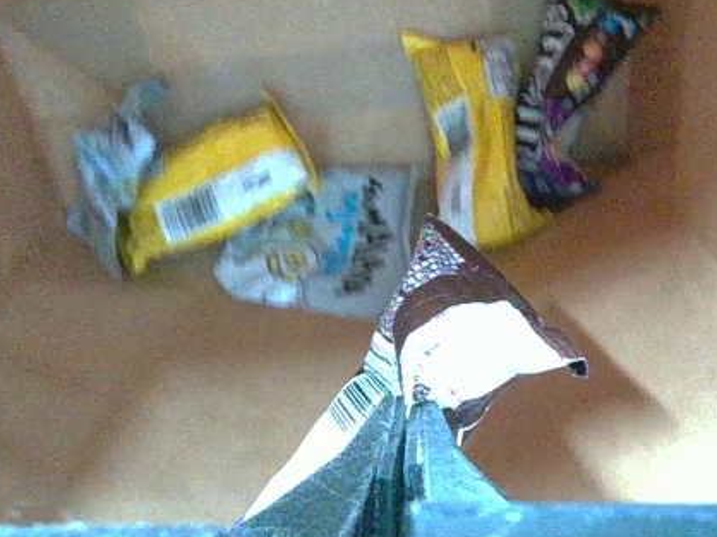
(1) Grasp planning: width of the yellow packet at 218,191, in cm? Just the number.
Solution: 5.0
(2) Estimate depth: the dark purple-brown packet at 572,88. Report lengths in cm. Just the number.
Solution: 31.4
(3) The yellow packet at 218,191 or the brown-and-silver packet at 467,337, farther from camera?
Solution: yellow packet
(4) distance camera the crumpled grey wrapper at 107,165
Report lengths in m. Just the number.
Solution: 0.316
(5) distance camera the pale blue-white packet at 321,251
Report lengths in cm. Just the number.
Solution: 34.8
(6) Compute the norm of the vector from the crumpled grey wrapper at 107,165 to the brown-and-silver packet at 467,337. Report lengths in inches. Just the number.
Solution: 9.8
